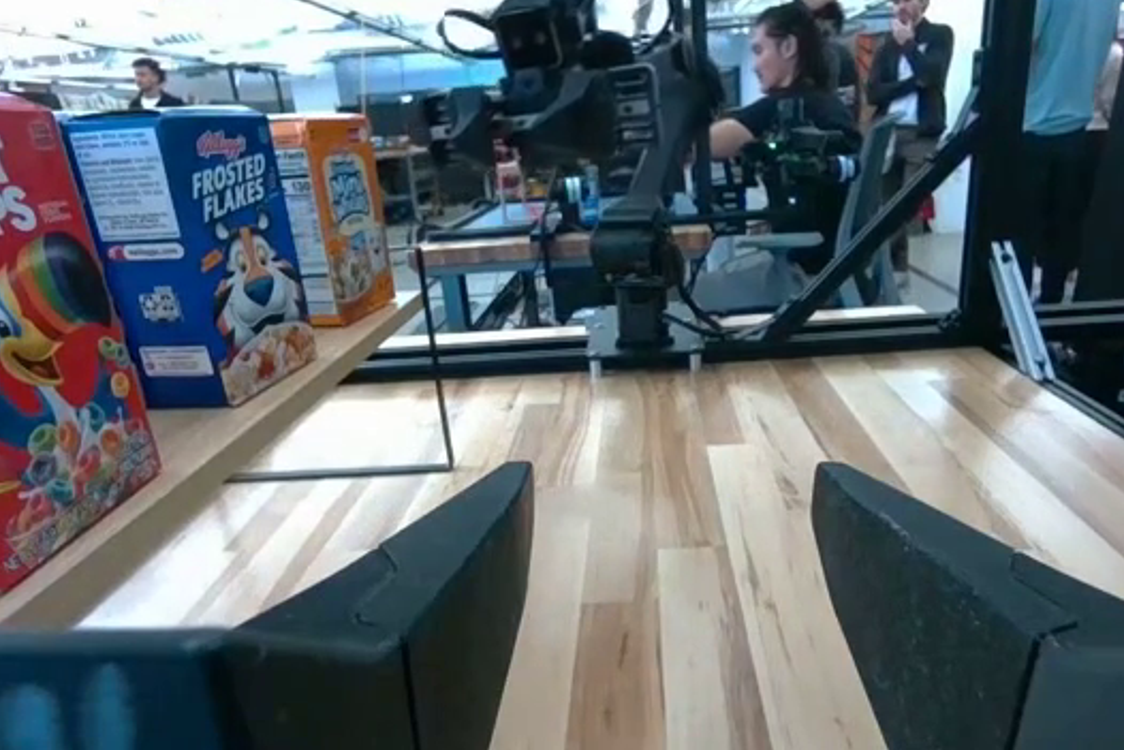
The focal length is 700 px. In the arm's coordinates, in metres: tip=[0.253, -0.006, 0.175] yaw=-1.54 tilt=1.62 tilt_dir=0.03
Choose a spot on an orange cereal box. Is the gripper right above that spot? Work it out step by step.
Orange cereal box: at (328, 174)
Going straight down, the gripper lands: below the image
Offset right in the image ≈ -0.179 m
Offset up in the image ≈ 0.319 m
Image right, in the arm's axes = (cos(yaw), sin(yaw)) = (cos(-1.54), sin(-1.54)) = (0.031, -1.000)
Image up, in the arm's axes = (-sin(yaw), cos(yaw)) = (1.000, 0.031)
Move = offset right * image right + offset up * image up = -0.179 * (0.031, -1.000) + 0.319 * (1.000, 0.031) = (0.313, 0.189) m
New position = tip + move = (0.253, -0.006) + (0.313, 0.189) = (0.566, 0.183) m
Distance to move = sqrt(0.313^2 + 0.189^2) = 0.366 m
Lined up (within 0.02 m)? 0.366 >= 0.02, so no
